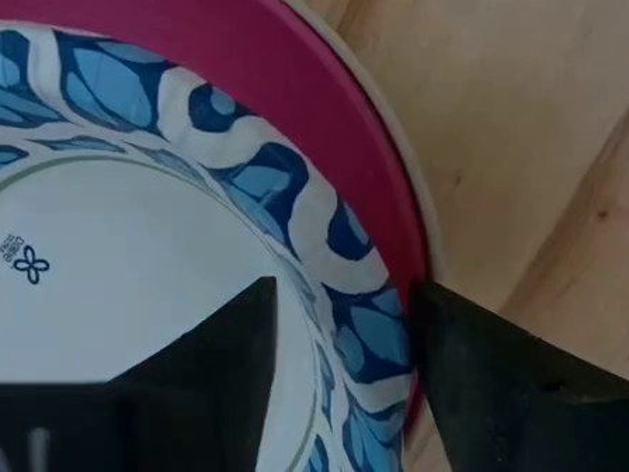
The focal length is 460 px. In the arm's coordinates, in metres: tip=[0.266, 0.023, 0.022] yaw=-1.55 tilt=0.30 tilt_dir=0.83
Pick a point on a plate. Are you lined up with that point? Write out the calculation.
Plate: at (86, 197)
Where the gripper would land: (351, 302)
Gap right in the image ≈ -0.081 m
Gap up in the image ≈ 0.023 m
Image right, in the arm's axes = (cos(yaw), sin(yaw)) = (cos(-1.55), sin(-1.55)) = (0.021, -1.000)
Image up, in the arm's axes = (-sin(yaw), cos(yaw)) = (1.000, 0.021)
Move = gap right × image right + gap up × image up = -0.081 × (0.021, -1.000) + 0.023 × (1.000, 0.021) = (0.021, 0.081) m
New position = tip + move = (0.266, 0.023) + (0.021, 0.081) = (0.287, 0.104) m
Length of the move = √(0.021² + 0.081²) = 0.084 m
Lined up (within 0.02 m)? 0.084 ≥ 0.02, so no
